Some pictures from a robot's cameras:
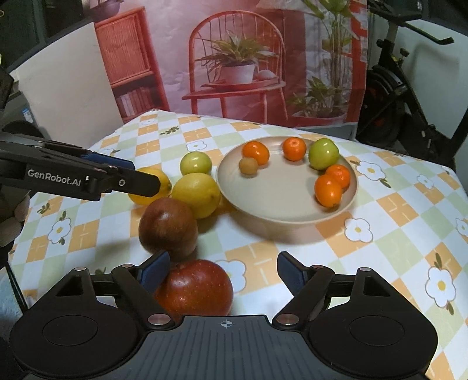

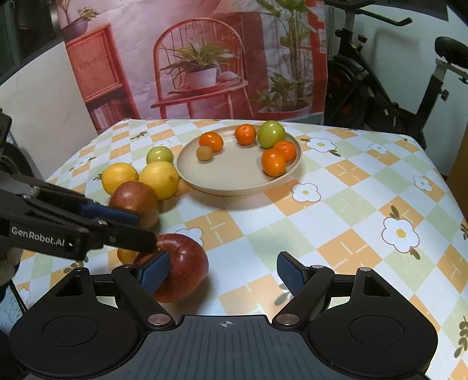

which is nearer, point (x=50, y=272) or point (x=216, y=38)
Point (x=50, y=272) is nearer the lens.
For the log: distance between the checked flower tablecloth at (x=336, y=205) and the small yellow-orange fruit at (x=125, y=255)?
Straight line: 26.1 cm.
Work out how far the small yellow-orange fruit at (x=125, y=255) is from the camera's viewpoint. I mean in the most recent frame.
The camera is 22.0 cm from the small yellow-orange fruit at (x=125, y=255).
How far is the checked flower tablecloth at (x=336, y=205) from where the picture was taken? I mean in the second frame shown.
25.5 cm or so.
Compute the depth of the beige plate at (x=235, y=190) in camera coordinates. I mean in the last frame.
Roughly 26.5 cm from the viewpoint.
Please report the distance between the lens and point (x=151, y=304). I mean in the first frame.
Its depth is about 6.6 cm.
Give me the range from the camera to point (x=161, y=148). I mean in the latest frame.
Around 35.6 cm.
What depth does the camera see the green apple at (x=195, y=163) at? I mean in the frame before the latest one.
Approximately 31.1 cm.
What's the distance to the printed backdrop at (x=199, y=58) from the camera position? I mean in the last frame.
About 79.5 cm from the camera.
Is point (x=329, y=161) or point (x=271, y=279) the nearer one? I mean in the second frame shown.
Point (x=271, y=279) is in front.
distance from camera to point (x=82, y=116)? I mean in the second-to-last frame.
Somewhere near 101.4 cm.
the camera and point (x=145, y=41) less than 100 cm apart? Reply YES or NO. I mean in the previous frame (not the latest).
YES.
